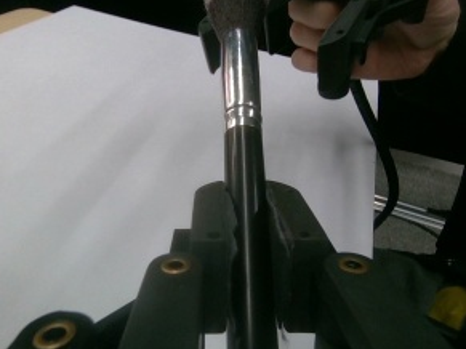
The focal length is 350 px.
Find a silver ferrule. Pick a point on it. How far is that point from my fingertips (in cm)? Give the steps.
Where the fingertips would meet: pixel (241, 211), depth ~ 11.4 cm
Silver ferrule: pixel (241, 48), depth ~ 11.3 cm
Forward = object depth - fingertip depth = 11.3 - 11.4 = -0.1 cm
Right of the fingertips ~ 0.0 cm
Down from the fingertips ~ -5.3 cm
Distance = sqrt(forward**2 + right**2 + down**2) = sqrt((-0.1)**2 + 0.0**2 + (-5.3)**2) = 5.3 cm
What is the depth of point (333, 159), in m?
0.34
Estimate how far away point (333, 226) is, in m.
0.27
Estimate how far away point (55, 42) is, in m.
0.46
